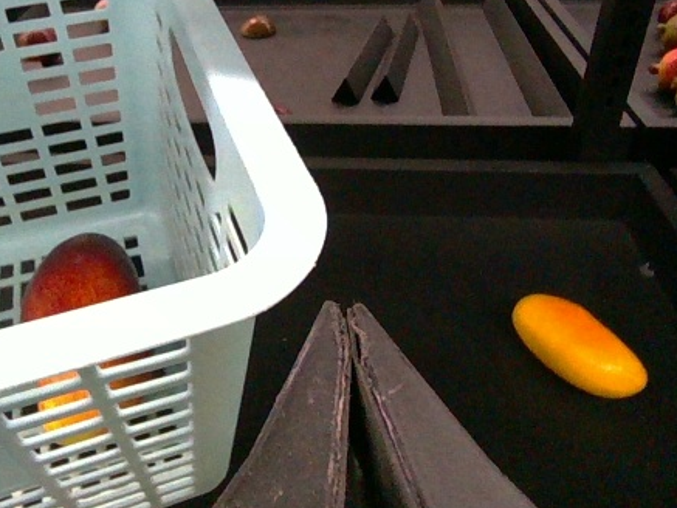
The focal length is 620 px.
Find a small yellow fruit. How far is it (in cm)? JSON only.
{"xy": [569, 341], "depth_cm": 57.1}
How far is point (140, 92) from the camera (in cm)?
39.5
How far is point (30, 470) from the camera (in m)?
0.207
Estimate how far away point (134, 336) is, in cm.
13.8
